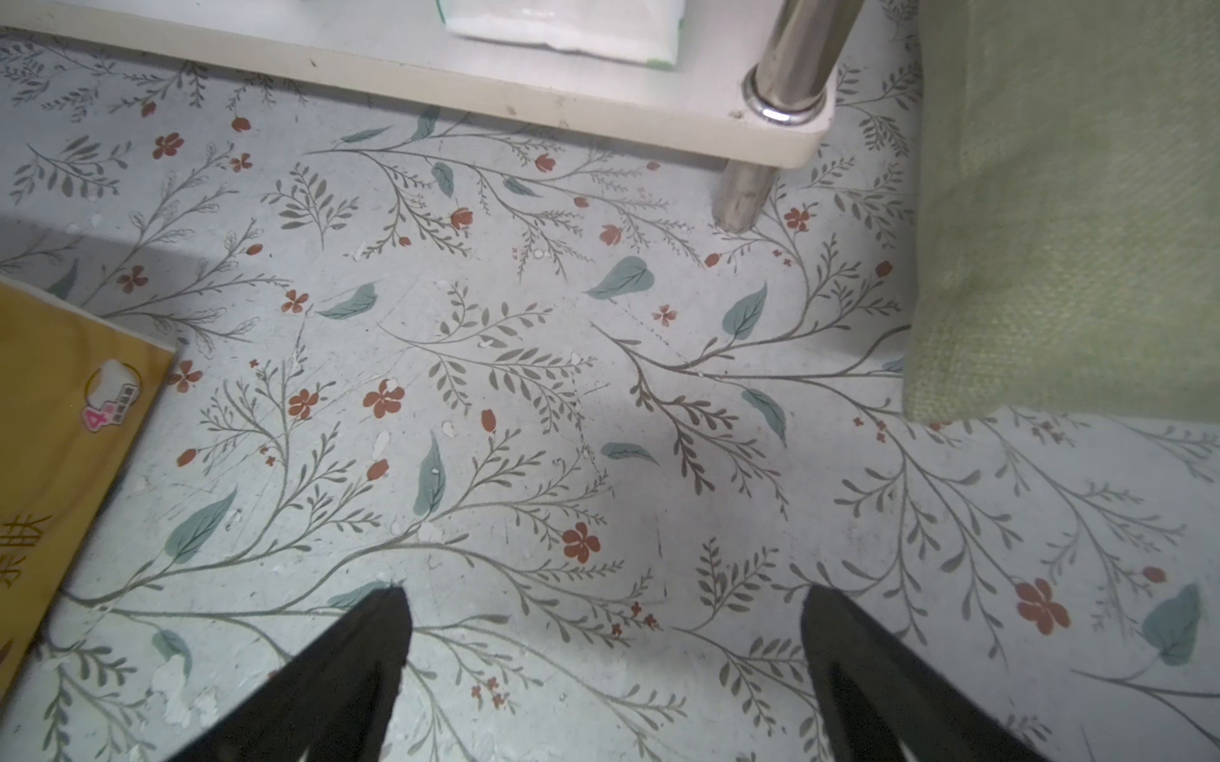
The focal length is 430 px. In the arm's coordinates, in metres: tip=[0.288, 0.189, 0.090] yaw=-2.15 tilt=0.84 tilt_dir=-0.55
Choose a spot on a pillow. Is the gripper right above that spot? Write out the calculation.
Pillow: pixel (1069, 231)
Spot straight below the gripper: (612, 591)
Error right in the picture ≈ 0.124 m
Error up in the picture ≈ 0.088 m
Picture right, in the arm's axes = (cos(yaw), sin(yaw)) = (cos(-2.15), sin(-2.15)) = (-0.547, -0.837)
Picture up, in the arm's axes = (-sin(yaw), cos(yaw)) = (0.837, -0.547)
Move = error right * picture right + error up * picture up = 0.124 * (-0.547, -0.837) + 0.088 * (0.837, -0.547) = (0.006, -0.152) m
Goal = tip + move = (0.288, 0.189) + (0.006, -0.152) = (0.294, 0.037) m
Distance to move = sqrt(0.006^2 + (-0.152)^2) = 0.152 m
Lined up (within 0.02 m)? 0.152 >= 0.02, so no
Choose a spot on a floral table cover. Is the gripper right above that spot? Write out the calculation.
Floral table cover: pixel (518, 398)
Spot straight below the gripper: (612, 591)
Error right in the picture ≈ -0.042 m
Error up in the picture ≈ 0.074 m
Picture right, in the arm's axes = (cos(yaw), sin(yaw)) = (cos(-2.15), sin(-2.15)) = (-0.547, -0.837)
Picture up, in the arm's axes = (-sin(yaw), cos(yaw)) = (0.837, -0.547)
Move = error right * picture right + error up * picture up = -0.042 * (-0.547, -0.837) + 0.074 * (0.837, -0.547) = (0.085, -0.005) m
Goal = tip + move = (0.288, 0.189) + (0.085, -0.005) = (0.373, 0.184) m
Distance to move = sqrt(0.085^2 + (-0.005)^2) = 0.085 m
Lined up (within 0.02 m)? 0.085 >= 0.02, so no
